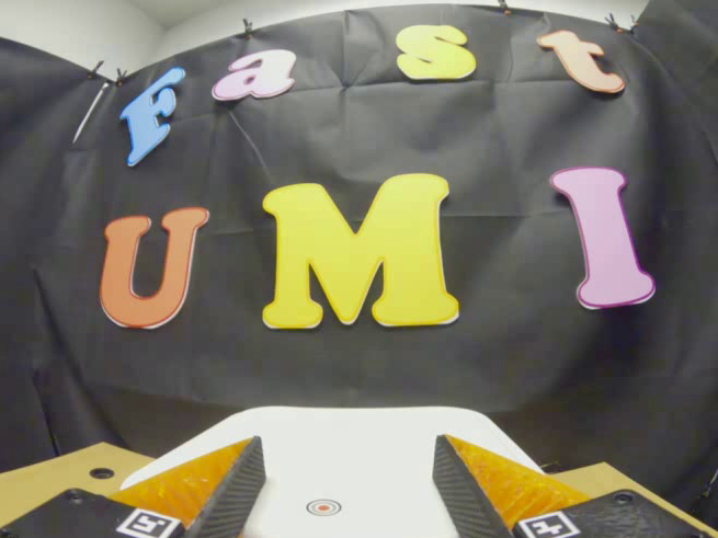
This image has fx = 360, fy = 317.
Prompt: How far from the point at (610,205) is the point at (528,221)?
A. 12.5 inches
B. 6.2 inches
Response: B. 6.2 inches

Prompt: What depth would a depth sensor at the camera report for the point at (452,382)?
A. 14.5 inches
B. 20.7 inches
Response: B. 20.7 inches

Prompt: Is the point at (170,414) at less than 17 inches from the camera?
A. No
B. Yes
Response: A. No

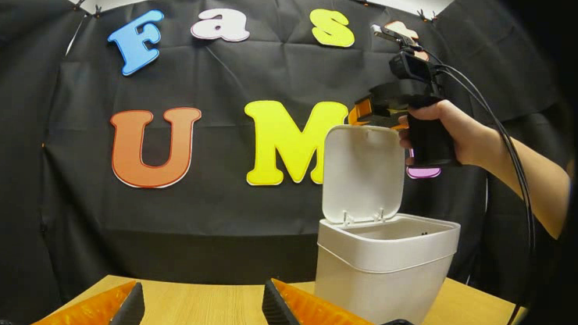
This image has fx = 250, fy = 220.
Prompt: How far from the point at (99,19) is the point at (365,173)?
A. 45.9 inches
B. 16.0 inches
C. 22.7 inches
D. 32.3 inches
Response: A. 45.9 inches

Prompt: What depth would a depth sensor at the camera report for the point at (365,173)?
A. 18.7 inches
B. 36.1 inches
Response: A. 18.7 inches

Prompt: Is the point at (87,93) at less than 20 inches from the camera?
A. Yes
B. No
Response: B. No

